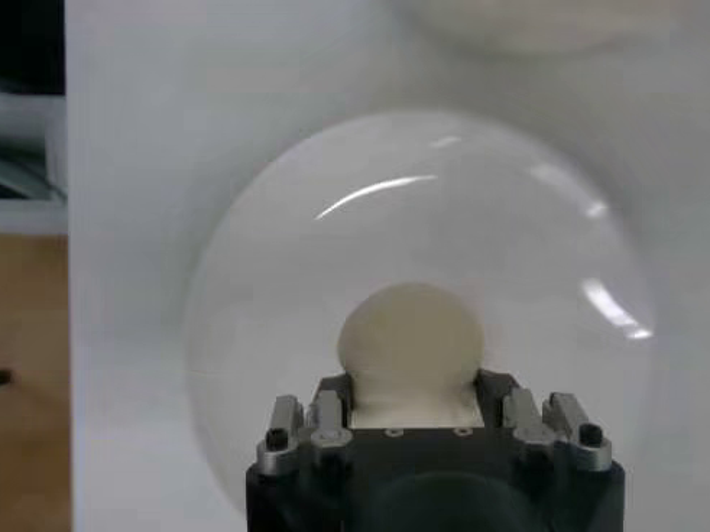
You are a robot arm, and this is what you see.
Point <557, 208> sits 12 in from the camera.
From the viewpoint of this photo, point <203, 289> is 12 in away.
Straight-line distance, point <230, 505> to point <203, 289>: 6 in.
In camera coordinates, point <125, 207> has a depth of 13 in.
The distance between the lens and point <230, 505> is 13 in.
